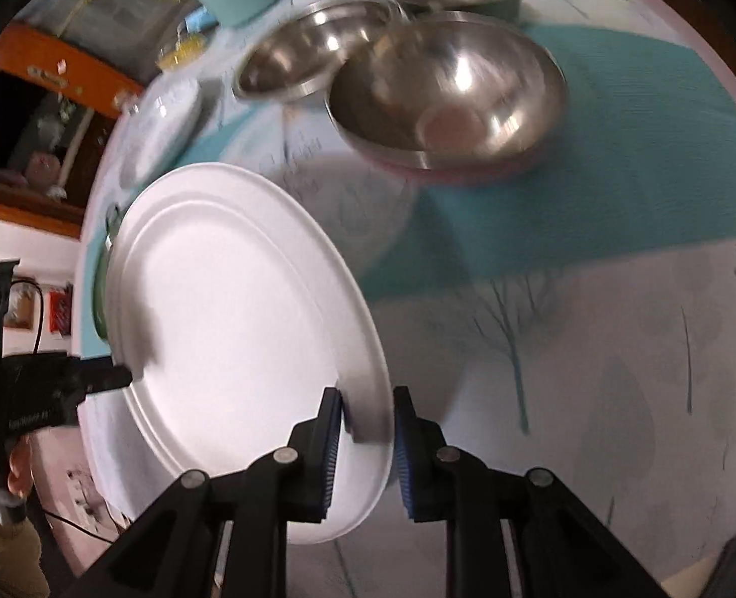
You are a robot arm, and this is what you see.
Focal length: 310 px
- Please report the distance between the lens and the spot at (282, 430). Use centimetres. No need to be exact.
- Approx. 14 centimetres
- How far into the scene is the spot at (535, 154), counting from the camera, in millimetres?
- Approx. 107 millimetres
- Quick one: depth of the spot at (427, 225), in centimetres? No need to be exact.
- Approx. 17 centimetres
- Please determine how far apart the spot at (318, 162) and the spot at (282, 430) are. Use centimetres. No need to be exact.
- Approx. 18 centimetres
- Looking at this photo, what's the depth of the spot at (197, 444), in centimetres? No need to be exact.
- Approx. 17 centimetres
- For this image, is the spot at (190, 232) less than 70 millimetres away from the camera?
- No
